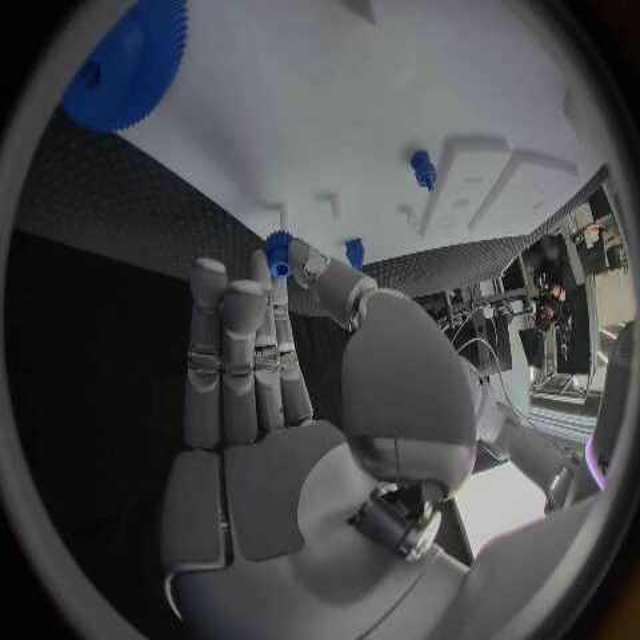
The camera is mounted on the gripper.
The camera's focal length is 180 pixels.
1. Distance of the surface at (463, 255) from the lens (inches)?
~9.9 inches
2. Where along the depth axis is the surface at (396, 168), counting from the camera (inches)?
~4.0 inches
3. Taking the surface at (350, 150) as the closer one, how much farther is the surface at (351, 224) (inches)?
~3.0 inches
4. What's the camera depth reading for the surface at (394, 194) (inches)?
~4.9 inches
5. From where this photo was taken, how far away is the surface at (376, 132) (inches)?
~3.0 inches
